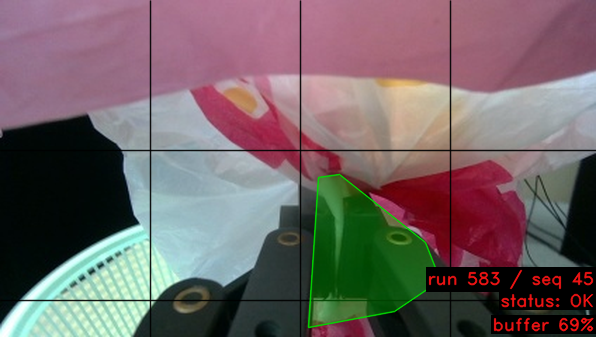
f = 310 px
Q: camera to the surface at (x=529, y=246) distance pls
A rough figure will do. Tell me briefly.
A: I'd estimate 1.6 m.
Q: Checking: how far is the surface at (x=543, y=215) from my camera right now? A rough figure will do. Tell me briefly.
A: 1.7 m or so.
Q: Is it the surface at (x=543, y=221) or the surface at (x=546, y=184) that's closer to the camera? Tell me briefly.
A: That's the surface at (x=546, y=184).
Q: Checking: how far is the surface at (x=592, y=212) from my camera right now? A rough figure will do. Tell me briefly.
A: Depth: 1.2 m.
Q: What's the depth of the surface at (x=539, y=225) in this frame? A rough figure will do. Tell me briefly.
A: Approximately 1.7 m.
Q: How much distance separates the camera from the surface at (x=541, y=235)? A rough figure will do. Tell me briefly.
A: It's roughly 1.7 m from the lens.
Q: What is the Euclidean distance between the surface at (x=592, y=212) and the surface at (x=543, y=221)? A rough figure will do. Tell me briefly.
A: Best guess: 0.5 m.
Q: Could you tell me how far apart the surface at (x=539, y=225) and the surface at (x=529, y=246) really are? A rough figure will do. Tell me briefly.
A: Best guess: 0.2 m.
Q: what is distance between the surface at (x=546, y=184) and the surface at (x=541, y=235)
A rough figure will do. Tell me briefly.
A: Around 0.5 m.
